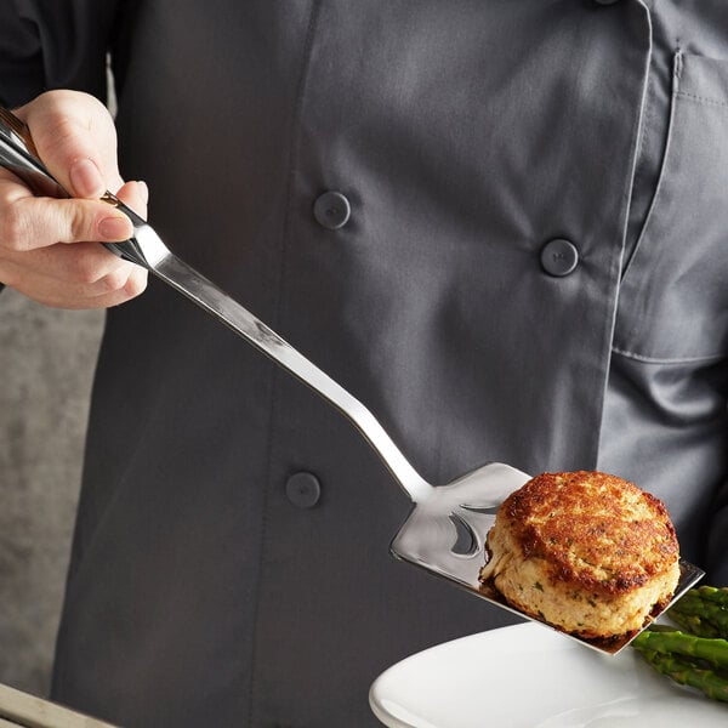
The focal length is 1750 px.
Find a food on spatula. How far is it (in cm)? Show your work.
Location: (583, 553)
Edges: (488, 534), (677, 573)
Size in pixels = sqrt((677 - 488)^2 + (573 - 534)^2) = 193 px
Actual size ≈ 7.8 cm
Depth = focal length * actual size / size in pixels = 1750 * 7.8 / 193 = 70.7 cm
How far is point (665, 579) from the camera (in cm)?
71.0
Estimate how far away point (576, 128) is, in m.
0.806
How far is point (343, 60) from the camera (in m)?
0.801
